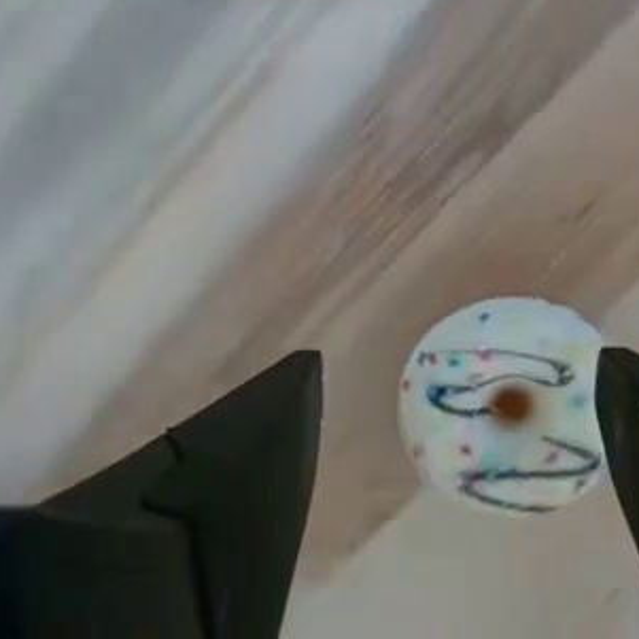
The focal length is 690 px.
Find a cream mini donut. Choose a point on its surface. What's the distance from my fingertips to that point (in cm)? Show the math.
Where the fingertips would meet: pixel (465, 386), depth ≈ 11.0 cm
Cream mini donut: pixel (504, 432), depth ≈ 14.4 cm
Forward = object depth − fingertip depth = 14.4 − 11.0 = 3.4 cm
Right of the fingertips ≈ 1.1 cm
Down from the fingertips ≈ 1.6 cm
Straight-line distance = √(forward² + right² + down²) = √(3.4² + 1.1² + 1.6²) = 3.9 cm
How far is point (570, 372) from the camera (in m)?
0.14
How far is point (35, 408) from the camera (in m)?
0.17
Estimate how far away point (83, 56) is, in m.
0.15
